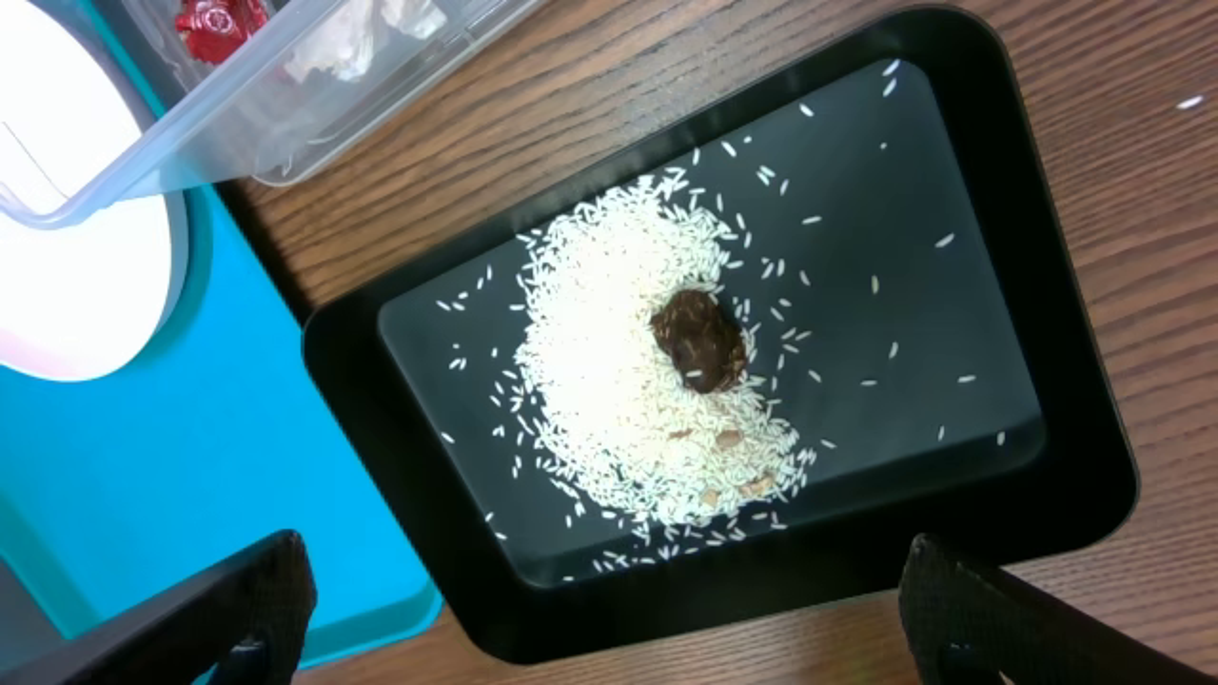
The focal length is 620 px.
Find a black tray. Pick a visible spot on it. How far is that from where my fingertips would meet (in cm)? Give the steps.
Where the fingertips would meet: at (602, 566), depth ≈ 9.5 cm
Black tray: at (910, 164), depth ≈ 21.6 cm
Forward = object depth − fingertip depth = 21.6 − 9.5 = 12.1 cm
Right of the fingertips ≈ 10.8 cm
Down from the fingertips ≈ -9.6 cm
Total distance = √(forward² + right² + down²) = √(12.1² + 10.8² + (-9.6)²) = 18.8 cm
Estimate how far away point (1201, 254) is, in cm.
20.7
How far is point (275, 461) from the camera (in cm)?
32.9
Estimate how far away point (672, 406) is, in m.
0.260
